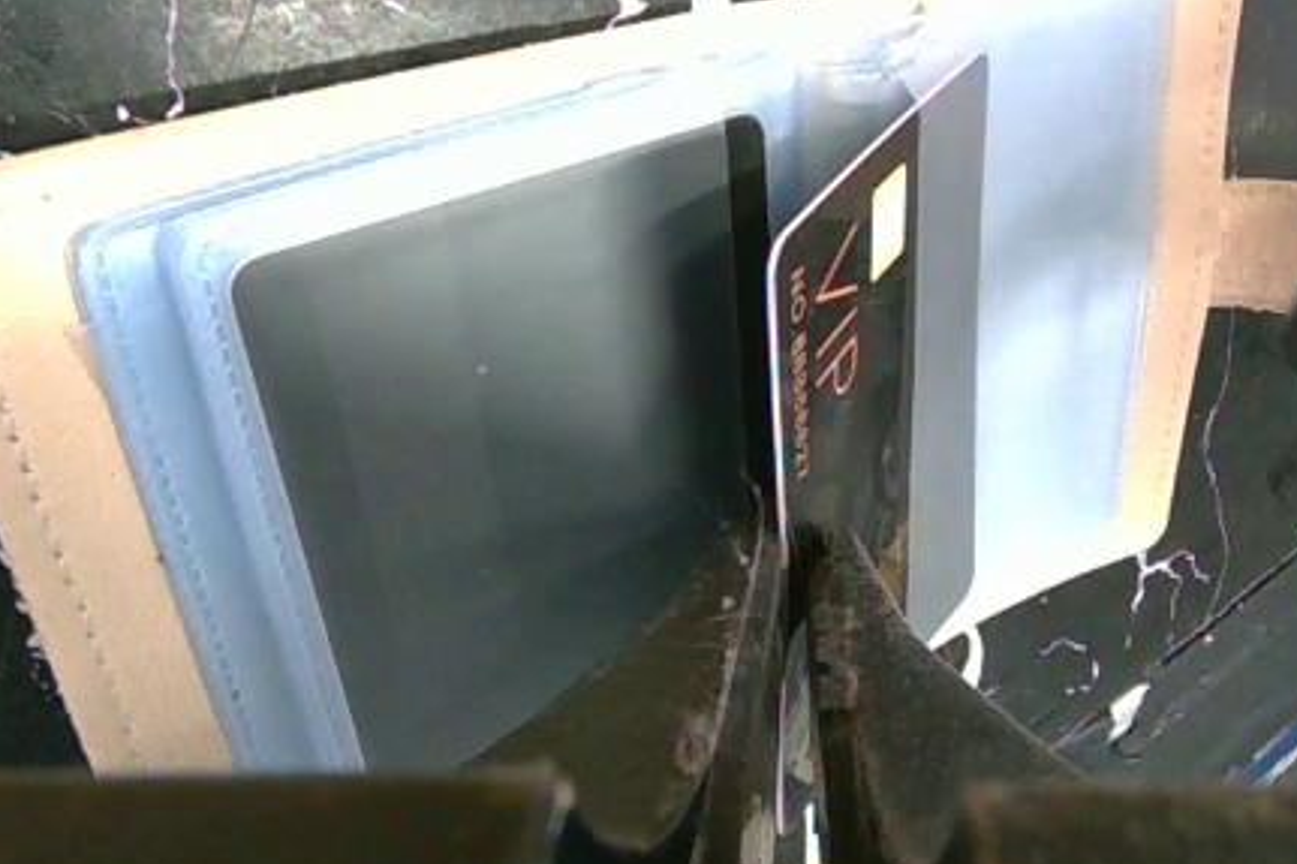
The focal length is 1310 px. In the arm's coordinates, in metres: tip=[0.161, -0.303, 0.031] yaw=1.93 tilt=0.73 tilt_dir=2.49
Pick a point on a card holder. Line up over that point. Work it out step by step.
Card holder: at (10, 407)
Going straight down, the gripper lands at: (748, 510)
Gap right in the image ≈ -0.068 m
Gap up in the image ≈ 0.037 m
Image right, in the arm's axes = (cos(yaw), sin(yaw)) = (cos(1.93), sin(1.93)) = (-0.352, 0.936)
Image up, in the arm's axes = (-sin(yaw), cos(yaw)) = (-0.936, -0.352)
Move = gap right × image right + gap up × image up = -0.068 × (-0.352, 0.936) + 0.037 × (-0.936, -0.352) = (-0.011, -0.077) m
New position = tip + move = (0.161, -0.303) + (-0.011, -0.077) = (0.150, -0.380) m
Distance to move = √((-0.011)² + (-0.077)²) = 0.078 m
Lined up already (within 0.02 m)? 0.078 ≥ 0.02, so no
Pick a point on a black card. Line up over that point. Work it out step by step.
Black card: at (883, 332)
Going straight down, the gripper lands at: (748, 510)
Gap right in the image ≈ 0.015 m
Gap up in the image ≈ 0.022 m
Image right, in the arm's axes = (cos(yaw), sin(yaw)) = (cos(1.93), sin(1.93)) = (-0.352, 0.936)
Image up, in the arm's axes = (-sin(yaw), cos(yaw)) = (-0.936, -0.352)
Move = gap right × image right + gap up × image up = 0.015 × (-0.352, 0.936) + 0.022 × (-0.936, -0.352) = (-0.026, 0.006) m
New position = tip + move = (0.161, -0.303) + (-0.026, 0.006) = (0.135, -0.297) m
Distance to move = √((-0.026)² + 0.006²) = 0.027 m
Lined up already (within 0.02 m)? 0.027 ≥ 0.02, so no
